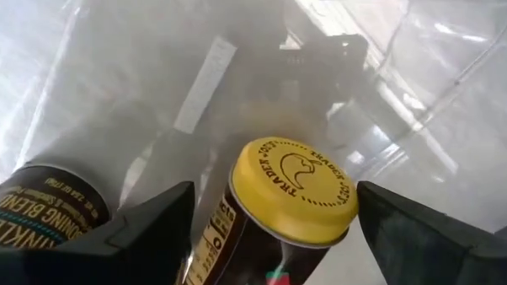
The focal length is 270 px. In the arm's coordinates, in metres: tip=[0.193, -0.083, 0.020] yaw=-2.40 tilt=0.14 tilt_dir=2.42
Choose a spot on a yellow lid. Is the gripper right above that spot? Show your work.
Yellow lid: pixel (294, 191)
Spot straight below the gripper: (278, 195)
Offset right in the image ≈ 0.003 m
Offset up in the image ≈ 0.014 m
Image right, in the arm's axes = (cos(yaw), sin(yaw)) = (cos(-2.40), sin(-2.40)) = (-0.737, -0.675)
Image up, in the arm's axes = (-sin(yaw), cos(yaw)) = (0.675, -0.737)
Move = offset right × image right + offset up × image up = 0.003 × (-0.737, -0.675) + 0.014 × (0.675, -0.737) = (0.007, -0.012) m
New position = tip + move = (0.193, -0.083) + (0.007, -0.012) = (0.200, -0.095) m
Distance to move = √(0.007² + (-0.012)²) = 0.014 m
Lined up (within 0.02 m)? 0.014 < 0.02, so yes
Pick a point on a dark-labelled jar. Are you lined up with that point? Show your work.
Dark-labelled jar: pixel (41, 212)
Spot straight below the gripper: (278, 195)
Offset right in the image ≈ -0.101 m
Offset up in the image ≈ -0.010 m
Image right, in the arm's axes = (cos(yaw), sin(yaw)) = (cos(-2.40), sin(-2.40)) = (-0.737, -0.675)
Image up, in the arm's axes = (-sin(yaw), cos(yaw)) = (0.675, -0.737)
Move = offset right × image right + offset up × image up = -0.101 × (-0.737, -0.675) + (-0.010) × (0.675, -0.737) = (0.068, 0.076) m
New position = tip + move = (0.193, -0.083) + (0.068, 0.076) = (0.261, -0.007) m
Distance to move = √(0.068² + 0.076²) = 0.102 m
Lined up (within 0.02 m)? 0.102 ≥ 0.02, so no
